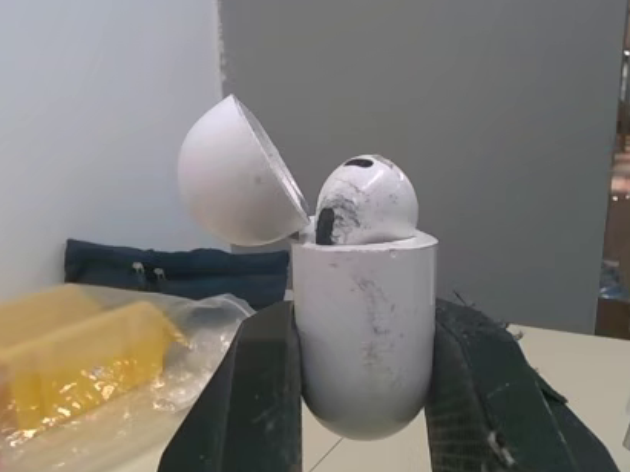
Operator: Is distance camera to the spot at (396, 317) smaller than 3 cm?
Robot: no
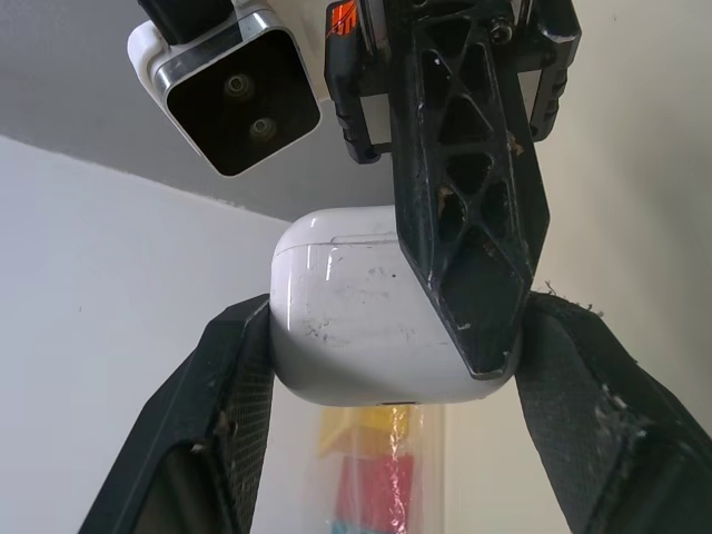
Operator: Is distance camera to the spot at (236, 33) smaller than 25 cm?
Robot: yes
